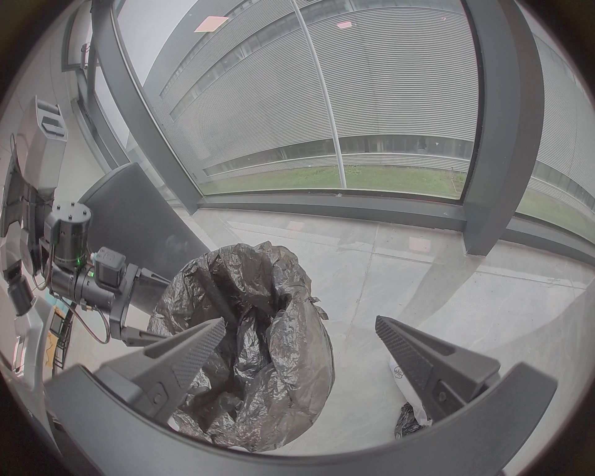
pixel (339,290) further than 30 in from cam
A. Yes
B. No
B
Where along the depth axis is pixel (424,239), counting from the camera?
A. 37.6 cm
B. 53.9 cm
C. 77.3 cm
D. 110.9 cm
A
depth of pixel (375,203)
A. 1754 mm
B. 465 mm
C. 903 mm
B
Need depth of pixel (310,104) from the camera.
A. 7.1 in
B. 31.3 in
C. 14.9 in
C
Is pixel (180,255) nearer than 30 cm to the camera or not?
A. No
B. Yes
A
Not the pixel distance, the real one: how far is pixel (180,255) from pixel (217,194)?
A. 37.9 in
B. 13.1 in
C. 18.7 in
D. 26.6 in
D
